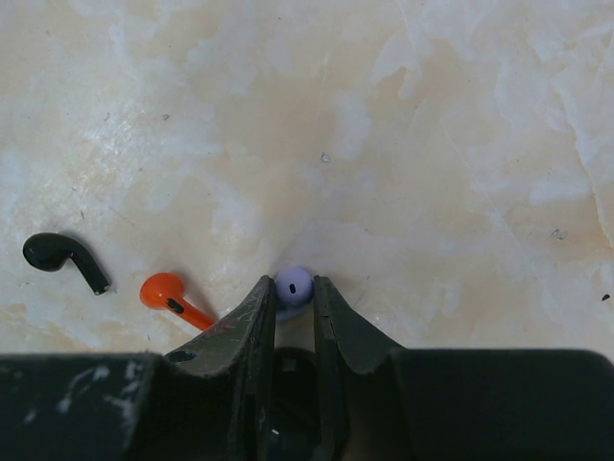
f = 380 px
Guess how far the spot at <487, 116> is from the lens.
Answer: about 14.8 centimetres
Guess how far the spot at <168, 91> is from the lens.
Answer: about 14.4 centimetres
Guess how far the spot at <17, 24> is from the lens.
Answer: about 14.1 centimetres
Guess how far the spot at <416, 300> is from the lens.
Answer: about 15.5 centimetres
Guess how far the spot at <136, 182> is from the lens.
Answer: about 14.8 centimetres
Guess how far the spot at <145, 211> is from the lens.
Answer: about 14.9 centimetres
